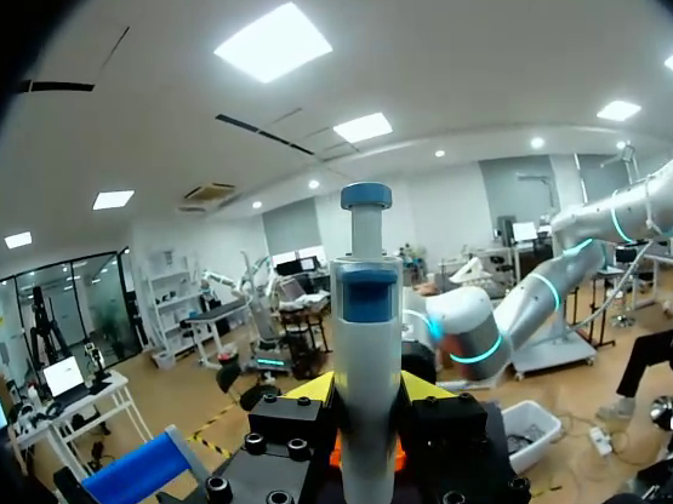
(1) Work out whether the surface at <197, 240> or the surface at <245, 232> is the more distant one. Format: JSON
Solution: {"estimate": "surface at <245, 232>"}
(2) Need depth of the surface at <200, 390> from the camera. Give it in meters. Format: JSON
Solution: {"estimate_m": 2.40}
(3) Which one is less deep in the scene, the surface at <304, 99> or the surface at <549, 122>? Format: JSON
Solution: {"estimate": "surface at <304, 99>"}
(4) How far does the surface at <197, 394> lie from the point of view of this shot in meters? Format: JSON
Solution: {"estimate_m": 2.30}
